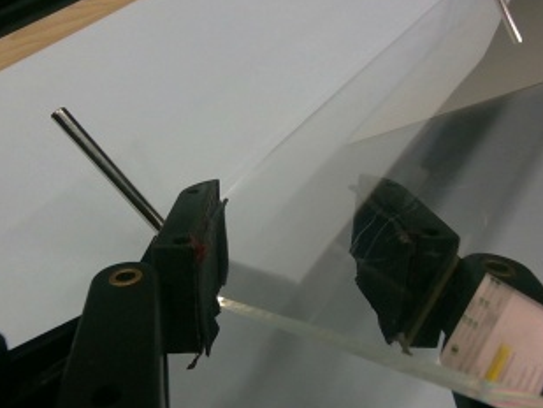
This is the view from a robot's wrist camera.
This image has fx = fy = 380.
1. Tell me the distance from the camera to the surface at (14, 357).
6 centimeters
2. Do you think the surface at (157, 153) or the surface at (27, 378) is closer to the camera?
the surface at (27, 378)
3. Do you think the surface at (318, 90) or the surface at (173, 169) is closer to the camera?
the surface at (173, 169)
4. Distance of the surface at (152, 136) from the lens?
20 centimeters
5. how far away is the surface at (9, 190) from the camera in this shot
18 centimeters
